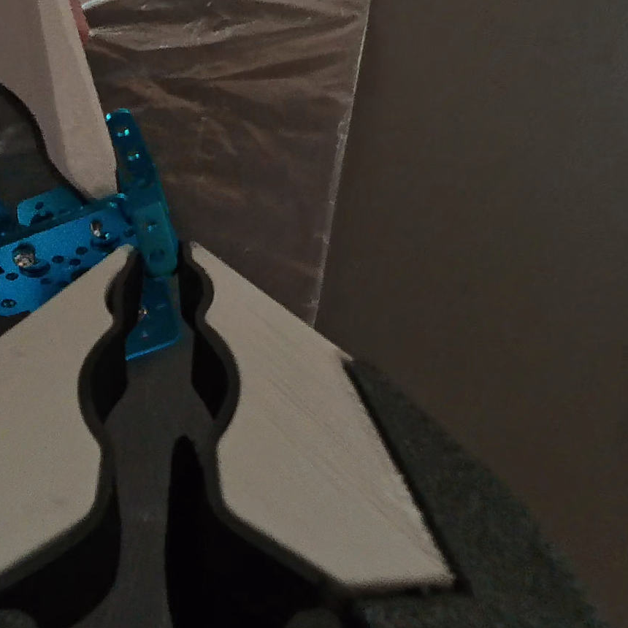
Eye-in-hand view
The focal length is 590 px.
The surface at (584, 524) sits 17.3 cm from the camera.
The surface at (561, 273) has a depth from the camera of 18.6 cm.
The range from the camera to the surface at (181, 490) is 16.5 cm.
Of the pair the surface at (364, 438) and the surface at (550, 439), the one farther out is the surface at (550, 439).
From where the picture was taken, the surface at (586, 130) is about 19.5 cm away.
